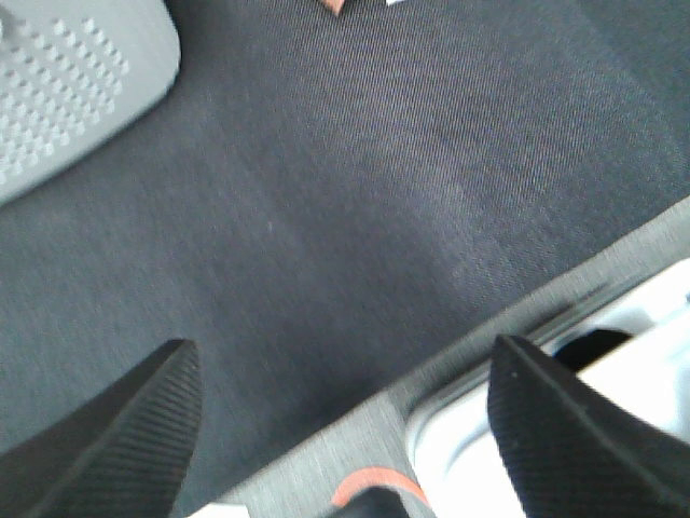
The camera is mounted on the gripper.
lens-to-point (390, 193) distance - 13.0 inches.
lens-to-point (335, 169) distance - 13.1 inches.
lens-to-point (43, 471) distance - 2.7 inches.
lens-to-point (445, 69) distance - 13.5 inches.
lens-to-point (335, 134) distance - 13.3 inches.
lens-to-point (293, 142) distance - 13.3 inches.
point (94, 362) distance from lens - 12.4 inches.
